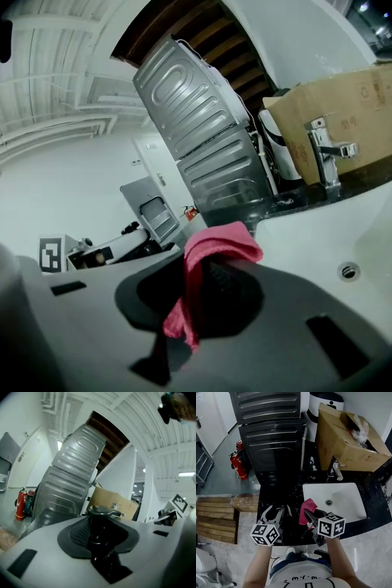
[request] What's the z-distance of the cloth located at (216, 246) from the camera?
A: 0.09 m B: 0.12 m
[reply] A
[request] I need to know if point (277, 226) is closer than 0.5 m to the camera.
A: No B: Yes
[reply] B
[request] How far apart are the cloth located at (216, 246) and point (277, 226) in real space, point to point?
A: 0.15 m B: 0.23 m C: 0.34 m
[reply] B
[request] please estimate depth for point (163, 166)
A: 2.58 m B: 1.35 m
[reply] A
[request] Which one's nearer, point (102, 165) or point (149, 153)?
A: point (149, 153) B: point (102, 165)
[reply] B
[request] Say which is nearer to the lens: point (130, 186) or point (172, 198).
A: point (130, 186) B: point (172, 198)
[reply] A
